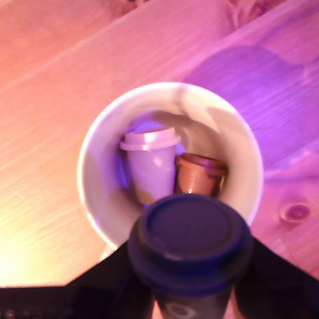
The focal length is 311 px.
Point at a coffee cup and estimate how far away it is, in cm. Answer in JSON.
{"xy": [170, 168], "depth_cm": 18.2}
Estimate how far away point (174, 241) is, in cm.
7.9
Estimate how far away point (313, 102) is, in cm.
21.6
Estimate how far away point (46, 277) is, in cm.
21.2
